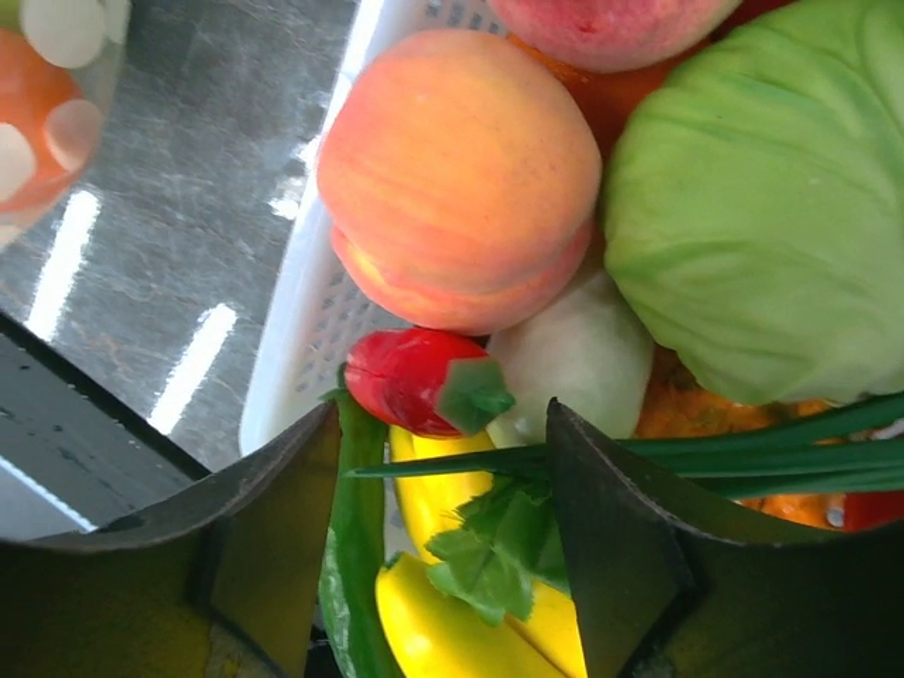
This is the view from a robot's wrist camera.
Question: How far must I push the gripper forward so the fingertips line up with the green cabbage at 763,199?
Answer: ~1.4 centimetres

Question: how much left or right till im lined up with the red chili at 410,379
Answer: left: 0.9 centimetres

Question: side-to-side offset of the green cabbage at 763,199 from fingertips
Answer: right: 6.7 centimetres

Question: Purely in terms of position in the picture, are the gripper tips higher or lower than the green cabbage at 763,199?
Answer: lower

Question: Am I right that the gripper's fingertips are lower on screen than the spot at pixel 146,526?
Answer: no

